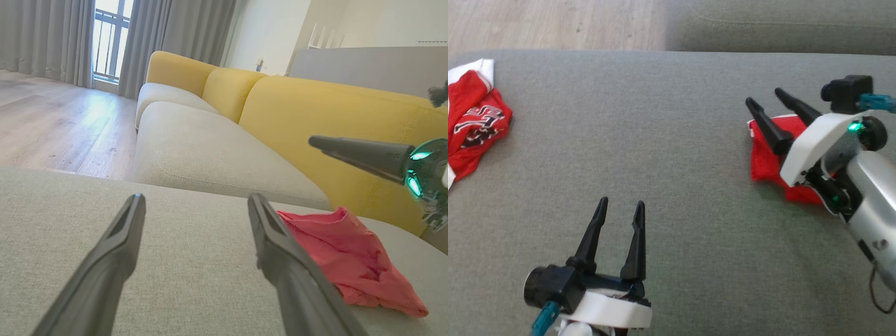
Seen from the camera, of the yellow sofa @ (333, 110) and the bright balcony door @ (109, 31) the further one is the bright balcony door.
The distance from the camera to the spot at pixel (142, 176) is 68.5 cm.
Between the spot at pixel (142, 55) and the spot at pixel (333, 307), the one that comes first in depth is the spot at pixel (333, 307).
